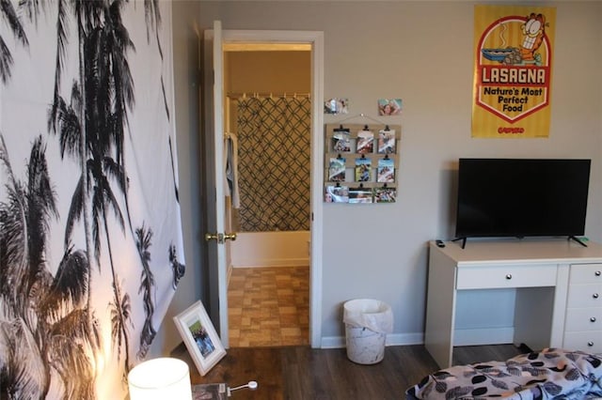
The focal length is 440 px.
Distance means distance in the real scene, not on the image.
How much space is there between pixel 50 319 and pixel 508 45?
9.88ft

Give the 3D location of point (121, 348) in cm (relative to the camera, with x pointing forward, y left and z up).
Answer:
(121, 50, -41)

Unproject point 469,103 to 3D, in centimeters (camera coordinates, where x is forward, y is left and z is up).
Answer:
(291, -112, 64)

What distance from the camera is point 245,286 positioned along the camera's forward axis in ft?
14.2

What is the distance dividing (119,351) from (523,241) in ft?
8.78

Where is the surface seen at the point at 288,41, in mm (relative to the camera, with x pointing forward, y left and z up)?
(2775, 81, 1006)

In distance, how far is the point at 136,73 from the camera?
140cm

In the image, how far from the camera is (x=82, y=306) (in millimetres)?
951

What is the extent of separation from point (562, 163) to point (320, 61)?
1.69 meters

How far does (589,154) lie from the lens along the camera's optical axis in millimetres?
3053

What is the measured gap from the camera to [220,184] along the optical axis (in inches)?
105

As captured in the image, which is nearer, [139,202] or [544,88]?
[139,202]

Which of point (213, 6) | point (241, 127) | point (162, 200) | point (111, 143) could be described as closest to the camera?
point (111, 143)

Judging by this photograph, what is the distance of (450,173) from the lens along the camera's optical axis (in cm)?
297

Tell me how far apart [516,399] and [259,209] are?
385 cm

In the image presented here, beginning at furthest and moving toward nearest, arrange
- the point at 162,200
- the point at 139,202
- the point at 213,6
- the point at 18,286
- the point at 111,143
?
the point at 213,6, the point at 162,200, the point at 139,202, the point at 111,143, the point at 18,286

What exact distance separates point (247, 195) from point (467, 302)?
2693 millimetres

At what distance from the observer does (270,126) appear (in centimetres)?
487

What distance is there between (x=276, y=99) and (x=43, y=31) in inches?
162

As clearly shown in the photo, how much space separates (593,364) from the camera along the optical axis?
1.55 metres

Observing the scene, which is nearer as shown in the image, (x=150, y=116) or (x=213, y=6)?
(x=150, y=116)

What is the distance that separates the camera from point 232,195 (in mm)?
3609
